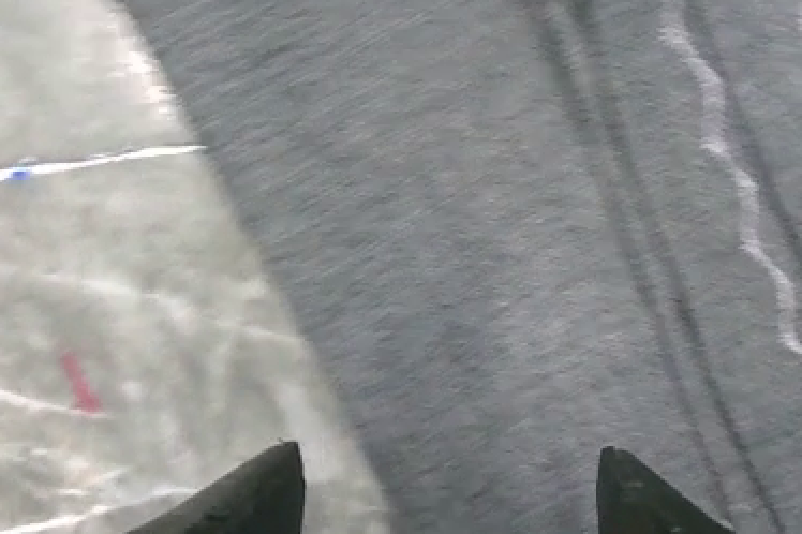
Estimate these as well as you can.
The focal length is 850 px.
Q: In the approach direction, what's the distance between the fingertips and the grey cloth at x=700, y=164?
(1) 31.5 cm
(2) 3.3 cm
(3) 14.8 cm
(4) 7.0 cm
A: 4
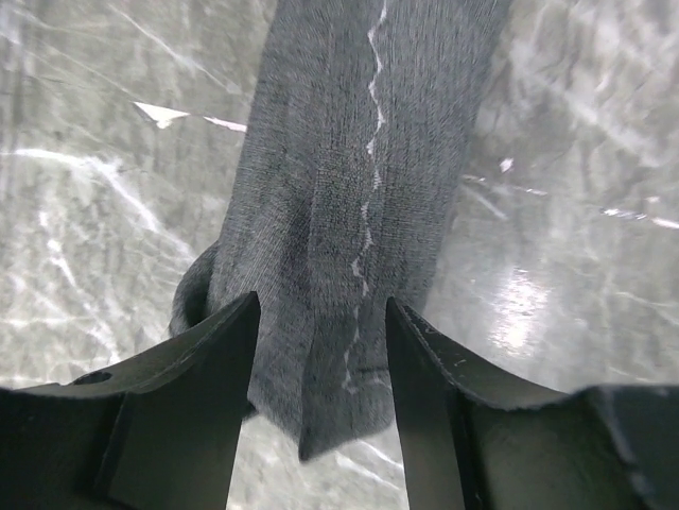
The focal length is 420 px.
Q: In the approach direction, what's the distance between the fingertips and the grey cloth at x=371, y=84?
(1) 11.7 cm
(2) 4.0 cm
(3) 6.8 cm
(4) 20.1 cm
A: 3
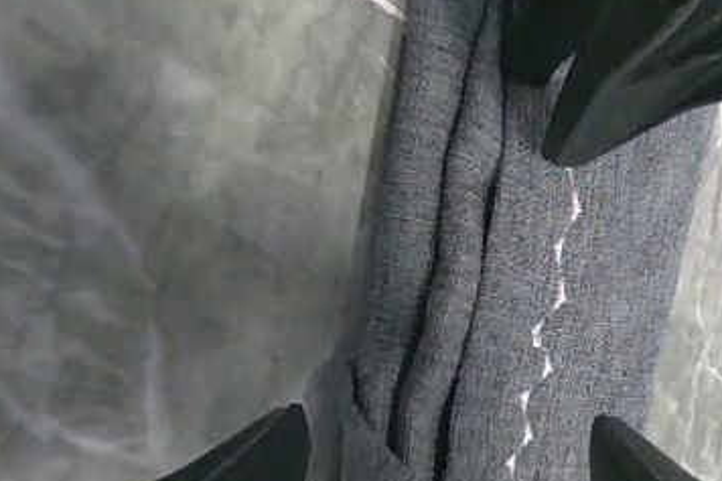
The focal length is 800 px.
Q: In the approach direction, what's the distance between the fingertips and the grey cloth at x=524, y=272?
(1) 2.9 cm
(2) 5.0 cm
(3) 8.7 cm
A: 2
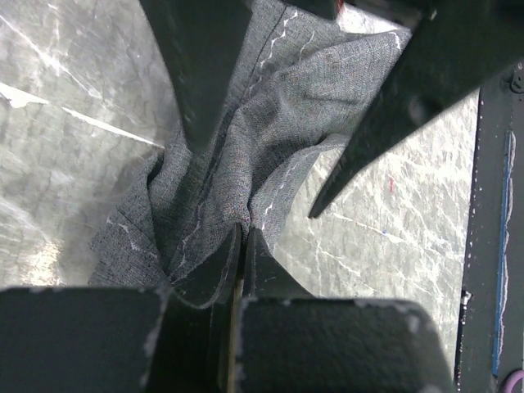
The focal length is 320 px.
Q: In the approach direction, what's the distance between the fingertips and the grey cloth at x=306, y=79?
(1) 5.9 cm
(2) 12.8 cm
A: 2
